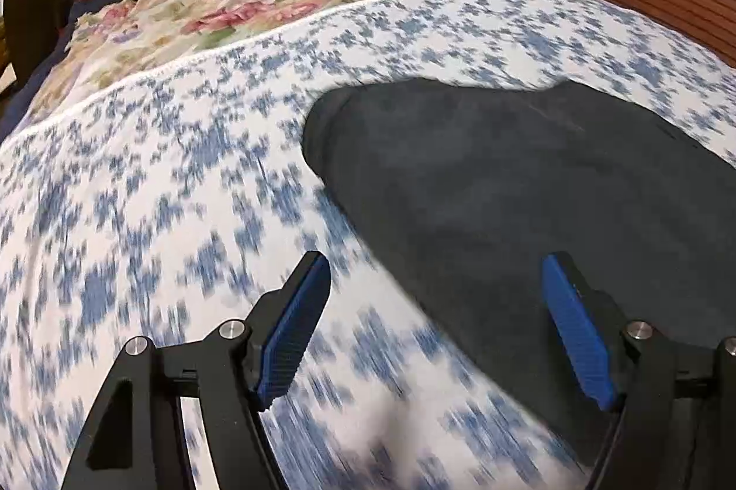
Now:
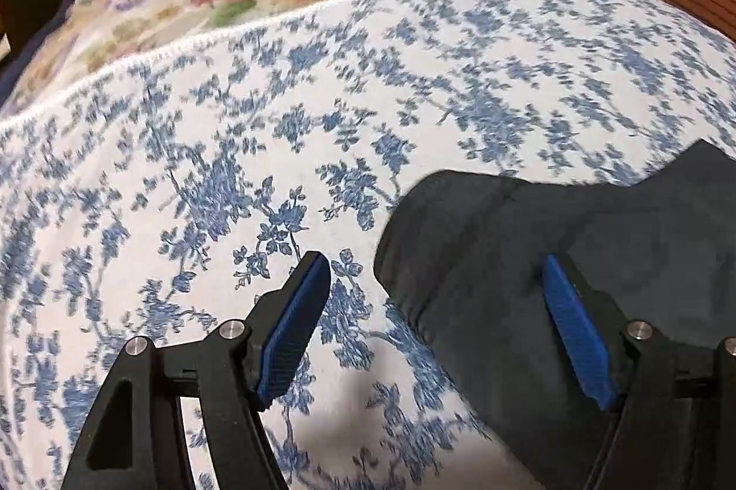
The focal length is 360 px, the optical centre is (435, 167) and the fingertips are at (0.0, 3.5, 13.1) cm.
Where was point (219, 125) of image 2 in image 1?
[212, 108]
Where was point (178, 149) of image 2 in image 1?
[183, 126]
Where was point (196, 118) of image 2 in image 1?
[195, 107]
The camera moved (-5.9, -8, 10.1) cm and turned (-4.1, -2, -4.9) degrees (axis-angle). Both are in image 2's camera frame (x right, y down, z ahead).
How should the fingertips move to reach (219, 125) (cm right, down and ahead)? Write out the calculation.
Match in image 1: (212, 108)
Lens distortion: too large to triangulate
Depth by eye ≈ 25.8 cm
Right of the camera ≈ -17.9 cm
Down from the camera ≈ -3.5 cm
From the fingertips = (right, down, depth) - fingertips = (-17.9, -3.5, 25.8) - (0.0, 3.5, 13.1) = (-17.9, -7.0, 12.7) cm
Between the fingers? no
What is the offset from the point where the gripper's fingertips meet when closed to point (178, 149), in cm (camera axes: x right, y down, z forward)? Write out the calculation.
Match in image 1: (183, 126)
Lens distortion: too large to triangulate
Depth by eye ≈ 23.5 cm
Right of the camera ≈ -20.6 cm
Down from the camera ≈ -1.5 cm
From the fingertips = (right, down, depth) - fingertips = (-20.6, -1.5, 23.5) - (0.0, 3.5, 13.1) = (-20.6, -5.0, 10.4) cm
Between the fingers? no
